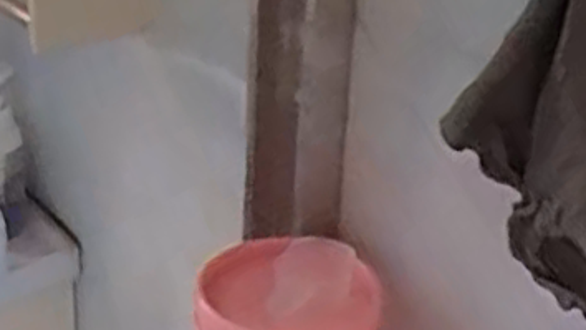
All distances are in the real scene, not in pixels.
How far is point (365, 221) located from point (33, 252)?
0.496 m

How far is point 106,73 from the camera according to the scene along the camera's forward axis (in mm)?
1028

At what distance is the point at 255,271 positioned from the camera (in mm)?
674

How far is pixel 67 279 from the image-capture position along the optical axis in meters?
1.119

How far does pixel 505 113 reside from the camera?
55.2 centimetres

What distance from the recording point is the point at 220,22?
996 millimetres

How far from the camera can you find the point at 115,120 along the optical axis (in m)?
1.083

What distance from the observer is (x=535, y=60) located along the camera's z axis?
21.17 inches

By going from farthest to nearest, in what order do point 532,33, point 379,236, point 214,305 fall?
point 379,236 > point 214,305 > point 532,33

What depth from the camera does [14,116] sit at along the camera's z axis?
105.0cm

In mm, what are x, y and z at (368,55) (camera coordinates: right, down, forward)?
(53, -78, 699)

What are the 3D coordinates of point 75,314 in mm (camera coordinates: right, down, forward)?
(-247, 169, 1115)

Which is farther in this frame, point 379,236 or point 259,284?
point 379,236

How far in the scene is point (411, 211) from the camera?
2.406 ft

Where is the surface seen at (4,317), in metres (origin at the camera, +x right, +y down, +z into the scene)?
(-0.316, 0.166, 1.071)

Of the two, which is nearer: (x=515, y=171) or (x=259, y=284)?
(x=515, y=171)

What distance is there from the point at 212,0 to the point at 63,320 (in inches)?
15.94

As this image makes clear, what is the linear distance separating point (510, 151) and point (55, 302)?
69.3 cm

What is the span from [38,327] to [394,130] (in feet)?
1.827

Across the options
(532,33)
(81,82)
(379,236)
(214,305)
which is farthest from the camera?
(81,82)

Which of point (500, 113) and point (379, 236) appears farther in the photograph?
point (379, 236)

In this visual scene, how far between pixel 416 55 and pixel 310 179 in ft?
0.429

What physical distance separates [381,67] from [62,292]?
1.882ft
